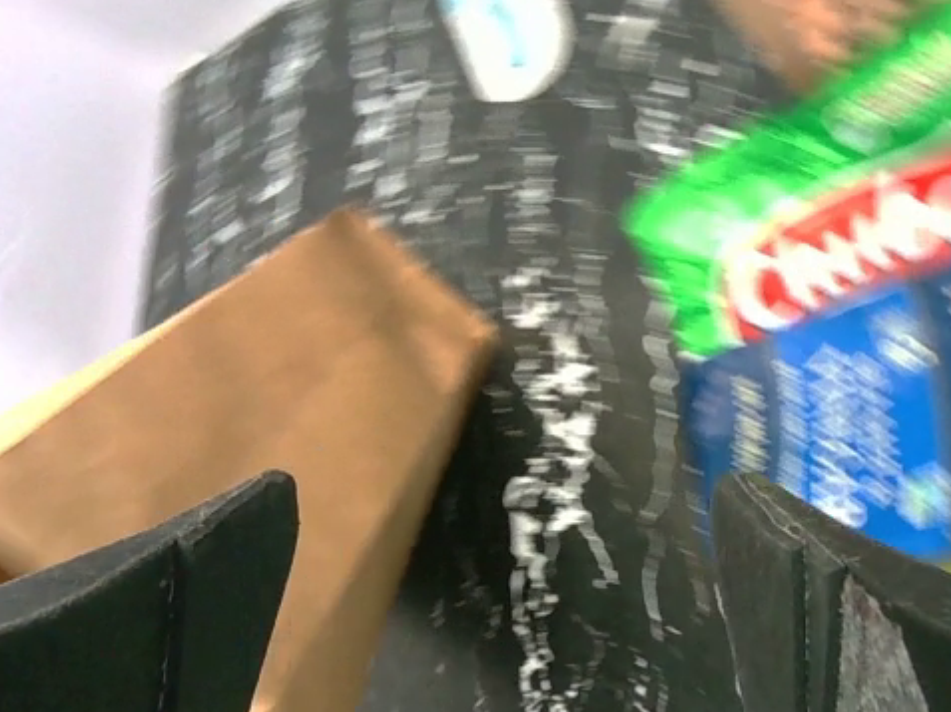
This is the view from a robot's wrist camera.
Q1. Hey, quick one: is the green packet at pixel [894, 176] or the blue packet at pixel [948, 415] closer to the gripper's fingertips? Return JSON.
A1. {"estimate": "blue packet"}

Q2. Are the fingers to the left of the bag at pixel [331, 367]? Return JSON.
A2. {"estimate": false}

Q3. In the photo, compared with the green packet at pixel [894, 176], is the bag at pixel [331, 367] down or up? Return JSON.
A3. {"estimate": "down"}

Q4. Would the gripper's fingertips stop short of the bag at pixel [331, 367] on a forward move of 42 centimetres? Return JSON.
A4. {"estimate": false}

